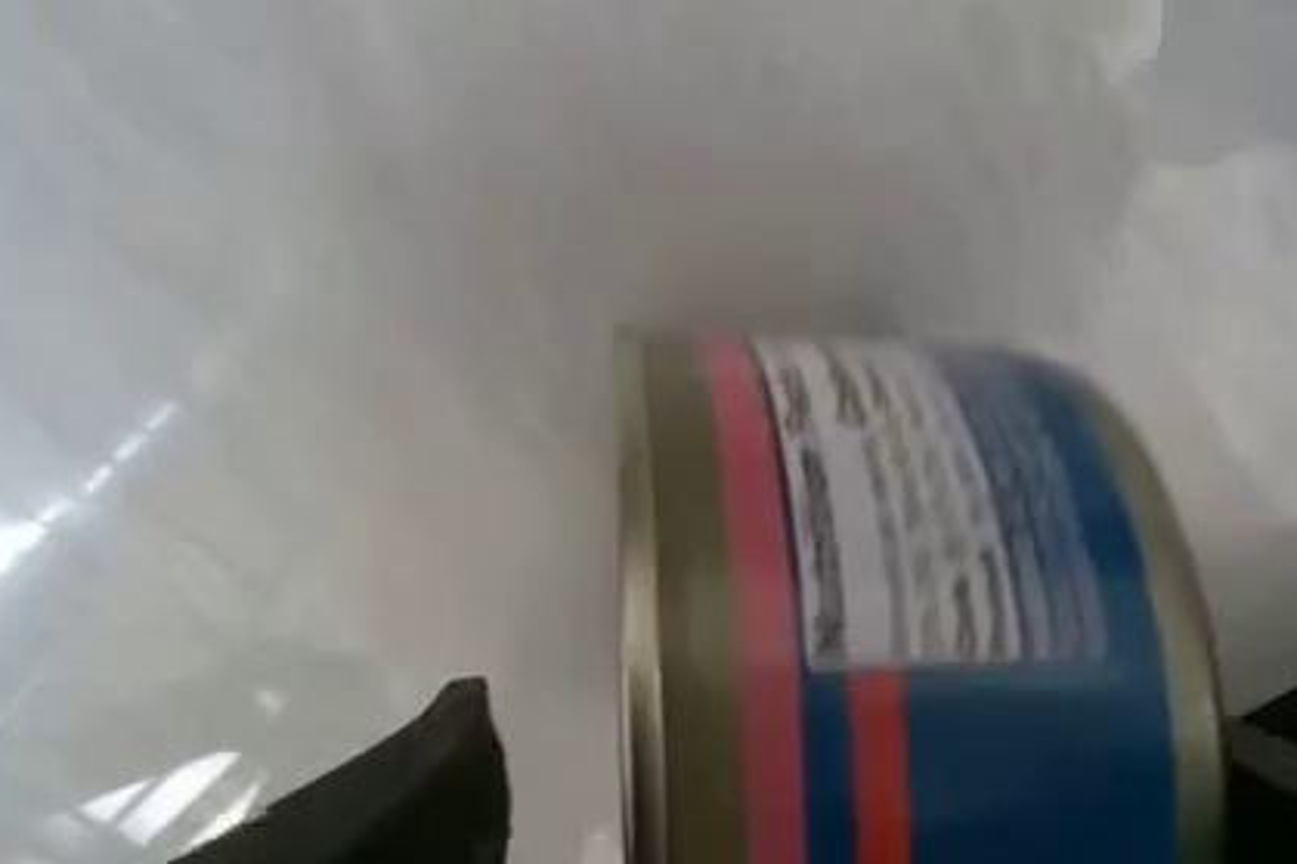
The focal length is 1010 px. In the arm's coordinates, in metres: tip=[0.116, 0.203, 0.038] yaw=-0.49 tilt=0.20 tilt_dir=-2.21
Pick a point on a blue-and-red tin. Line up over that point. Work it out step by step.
Blue-and-red tin: at (964, 710)
Going straight down, the gripper lands at: (819, 728)
Gap right in the image ≈ 0.009 m
Gap up in the image ≈ 0.024 m
Image right, in the arm's axes = (cos(yaw), sin(yaw)) = (cos(-0.49), sin(-0.49)) = (0.882, -0.471)
Image up, in the arm's axes = (-sin(yaw), cos(yaw)) = (0.471, 0.882)
Move = gap right × image right + gap up × image up = 0.009 × (0.882, -0.471) + 0.024 × (0.471, 0.882) = (0.019, 0.017) m
New position = tip + move = (0.116, 0.203) + (0.019, 0.017) = (0.135, 0.220) m
Length of the move = √(0.019² + 0.017²) = 0.025 m
Already lined up (within 0.02 m)? 0.025 ≥ 0.02, so no
